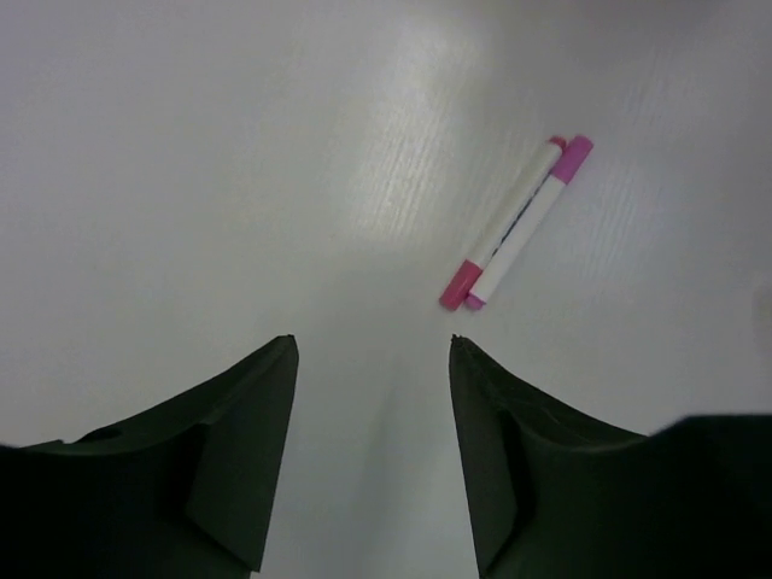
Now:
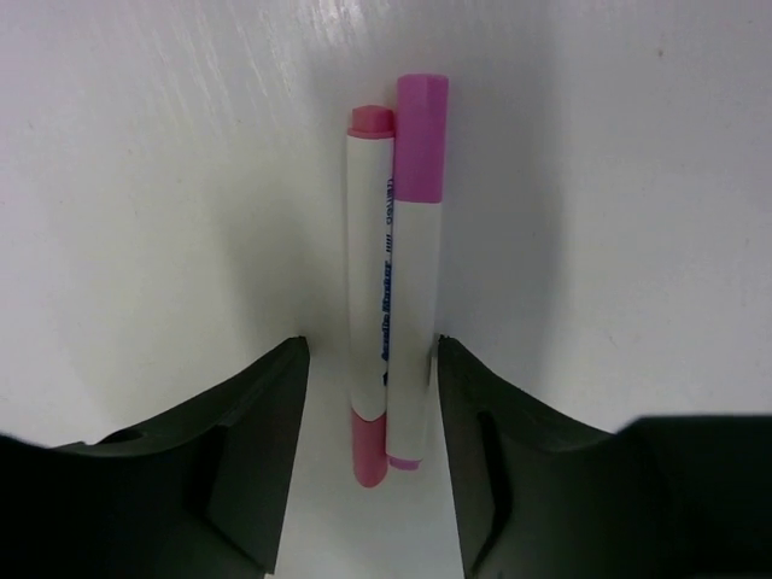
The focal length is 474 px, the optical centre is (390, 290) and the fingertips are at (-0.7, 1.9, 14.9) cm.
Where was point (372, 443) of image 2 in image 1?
[467, 281]
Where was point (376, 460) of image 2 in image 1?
[462, 293]
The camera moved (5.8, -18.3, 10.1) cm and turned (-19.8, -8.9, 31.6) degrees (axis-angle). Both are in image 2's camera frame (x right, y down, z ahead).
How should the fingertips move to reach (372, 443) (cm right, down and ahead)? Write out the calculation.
Match in image 1: (467, 281)
Lens distortion: small
Corrected for the turn = (467, 281) rotated by (19.8, 8.9, -31.6) degrees = (486, 47)
Parallax in y = 47 - 443 = -396 px
Pixels from centre = 47 - 290 = -243 px
Depth = (focal length × move down - pixels from centre × move ahead) / parallax = (474 × (-18.3) - (-243) × 10.1) / (-396) = (-8674.2 - (-2454.3)) / (-396) = -6219.9 / (-396) = 15.7 cm
Right of the camera = (x - centre x) × depth / focal length = (372 - 390) × 15.7 / 474 = -0.6 cm
Down from the camera = (y - centre y) × depth / focal length = (443 - 290) × 15.7 / 474 = 5.1 cm
Offset = (right, down, depth) - fingertips = (-0.6, 5.1, 15.7) - (-0.7, 1.9, 14.9) = (0.1, 3.2, 0.8) cm
Between the fingers? no
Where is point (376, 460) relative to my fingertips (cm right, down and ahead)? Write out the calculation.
Match in image 1: (462, 293)
Lens distortion: small
Corrected for the turn = (462, 293) rotated by (19.8, 8.9, -31.6) degrees = (487, 63)
Parallax in y = 63 - 460 = -397 px
Pixels from centre = 63 - 290 = -227 px
Depth = (focal length × move down - pixels from centre × move ahead) / parallax = (474 × (-18.3) - (-227) × 10.1) / (-397) = (-8674.2 - (-2292.7)) / (-397) = -6381.5 / (-397) = 16.1 cm
Right of the camera = (x - centre x) × depth / focal length = (376 - 390) × 16.1 / 474 = -0.5 cm
Down from the camera = (y - centre y) × depth / focal length = (460 - 290) × 16.1 / 474 = 5.8 cm
Offset = (right, down, depth) - fingertips = (-0.5, 5.8, 16.1) - (-0.7, 1.9, 14.9) = (0.2, 3.9, 1.2) cm
Between the fingers? no
